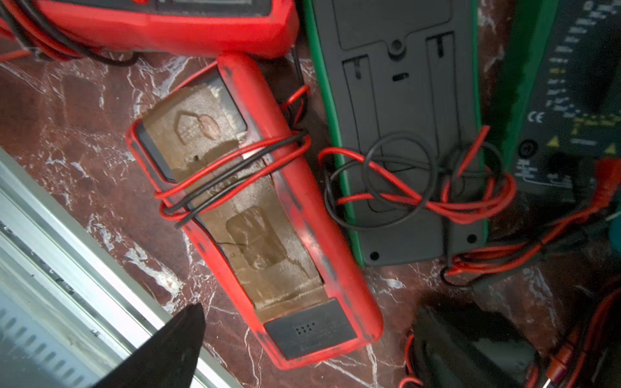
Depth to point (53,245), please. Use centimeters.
18.3
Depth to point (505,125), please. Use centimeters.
12.9
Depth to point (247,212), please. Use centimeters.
12.5
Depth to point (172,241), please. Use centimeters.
17.8
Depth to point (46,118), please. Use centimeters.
16.2
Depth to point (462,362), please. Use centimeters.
6.6
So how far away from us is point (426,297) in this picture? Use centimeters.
17.8
